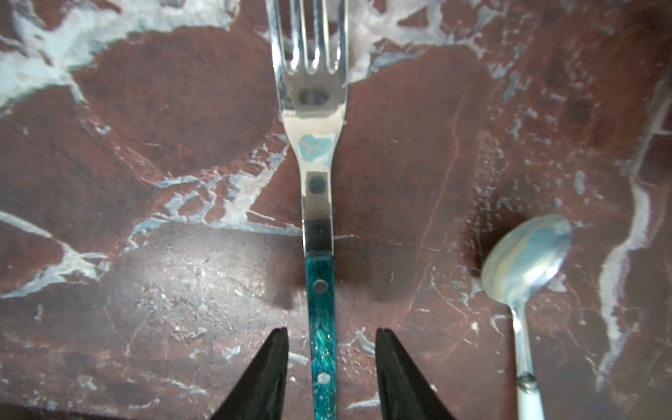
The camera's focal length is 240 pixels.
How far sideways, vertically and forward or back is the fork at (320,309) from the tool tip? Give it in millimetres.
5 mm left, then 5 mm up, then 10 mm forward
